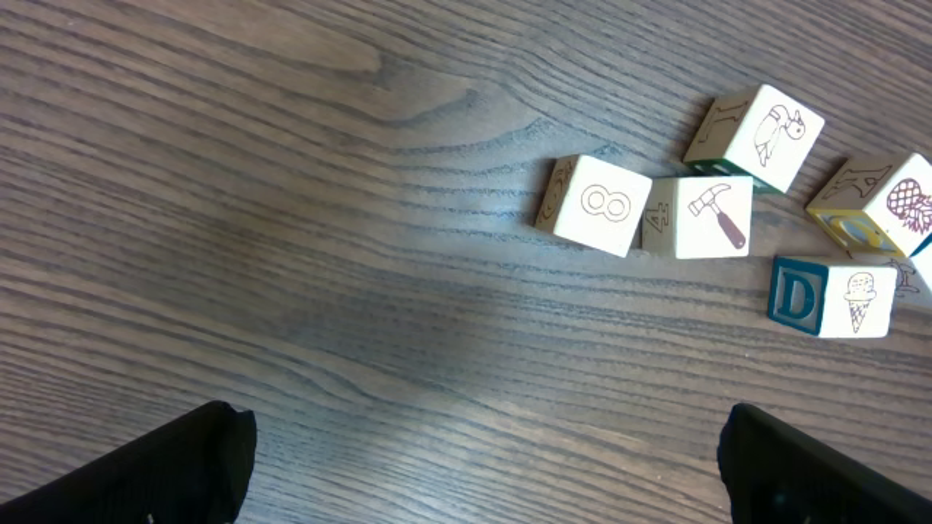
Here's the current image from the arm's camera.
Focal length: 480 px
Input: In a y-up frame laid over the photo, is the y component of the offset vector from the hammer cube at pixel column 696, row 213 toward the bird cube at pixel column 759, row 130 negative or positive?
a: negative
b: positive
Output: b
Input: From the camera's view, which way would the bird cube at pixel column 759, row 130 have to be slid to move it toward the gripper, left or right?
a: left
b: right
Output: a
